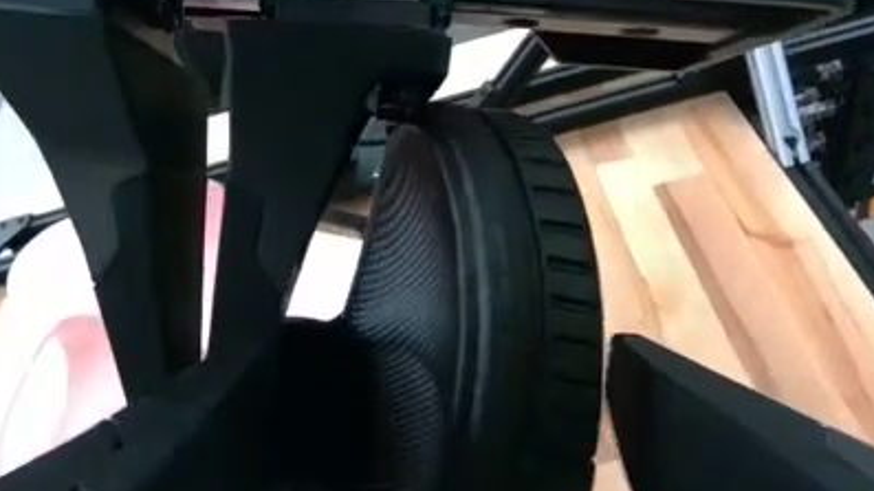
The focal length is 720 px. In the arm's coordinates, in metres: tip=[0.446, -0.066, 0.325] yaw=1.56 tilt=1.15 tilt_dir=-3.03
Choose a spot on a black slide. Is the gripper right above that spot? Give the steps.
Black slide: pixel (476, 340)
Spot straight below the gripper: (455, 371)
Gap right in the image ≈ 0.005 m
Gap up in the image ≈ 0.000 m
Image right, in the arm's axes = (cos(yaw), sin(yaw)) = (cos(1.56), sin(1.56)) = (0.011, 1.000)
Image up, in the arm's axes = (-sin(yaw), cos(yaw)) = (-1.000, 0.011)
Move = gap right * image right + gap up * image up = 0.005 * (0.011, 1.000) + 0.000 * (-1.000, 0.011) = (0.000, 0.005) m
Goal = tip + move = (0.446, -0.066) + (0.000, 0.005) = (0.446, -0.061) m
Distance to move = sqrt(0.000^2 + 0.005^2) = 0.005 m
Lined up (within 0.02 m)? 0.005 < 0.02, so yes
